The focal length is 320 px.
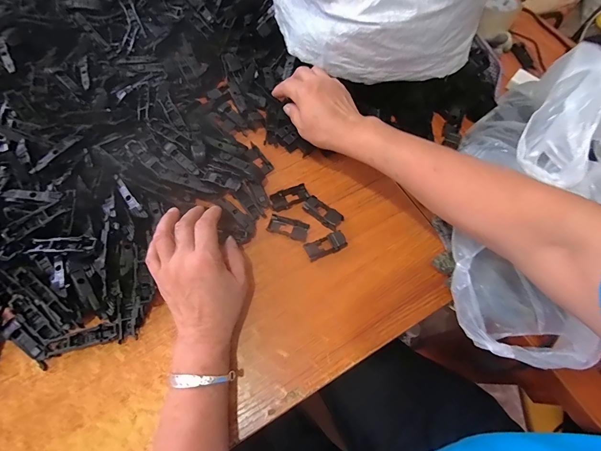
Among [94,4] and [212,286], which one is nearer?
[212,286]

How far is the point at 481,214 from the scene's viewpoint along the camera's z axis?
12.21 inches

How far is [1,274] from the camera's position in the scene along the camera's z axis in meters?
0.366

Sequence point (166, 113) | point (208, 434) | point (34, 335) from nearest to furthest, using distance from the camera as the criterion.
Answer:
point (208, 434), point (34, 335), point (166, 113)

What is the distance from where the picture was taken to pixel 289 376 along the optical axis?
35.5 centimetres

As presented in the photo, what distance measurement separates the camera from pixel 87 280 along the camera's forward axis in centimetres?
35.3

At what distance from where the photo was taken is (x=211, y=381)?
11.85 inches

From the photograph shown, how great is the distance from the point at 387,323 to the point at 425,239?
12.6 cm

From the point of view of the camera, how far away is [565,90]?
0.274 m

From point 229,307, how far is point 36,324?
0.222 meters

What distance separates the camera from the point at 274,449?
0.456 meters

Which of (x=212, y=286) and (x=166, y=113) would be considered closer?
(x=212, y=286)

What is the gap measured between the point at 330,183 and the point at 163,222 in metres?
0.230

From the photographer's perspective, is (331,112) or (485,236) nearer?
(485,236)

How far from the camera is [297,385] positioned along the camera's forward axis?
0.351 m

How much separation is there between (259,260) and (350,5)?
31.2 cm

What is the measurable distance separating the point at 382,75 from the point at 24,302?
0.506 m

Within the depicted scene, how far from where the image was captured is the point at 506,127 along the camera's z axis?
0.444 metres

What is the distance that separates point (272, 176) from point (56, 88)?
1.106 ft

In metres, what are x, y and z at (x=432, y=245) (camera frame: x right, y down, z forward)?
(0.176, 0.026, 0.428)

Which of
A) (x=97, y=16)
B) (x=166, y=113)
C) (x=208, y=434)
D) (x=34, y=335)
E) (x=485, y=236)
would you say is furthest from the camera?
(x=97, y=16)

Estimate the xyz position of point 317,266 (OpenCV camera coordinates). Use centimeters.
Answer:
(2.2, 5.1, 40.5)

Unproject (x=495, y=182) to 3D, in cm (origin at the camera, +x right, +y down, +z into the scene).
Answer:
(18.1, -4.0, 29.9)
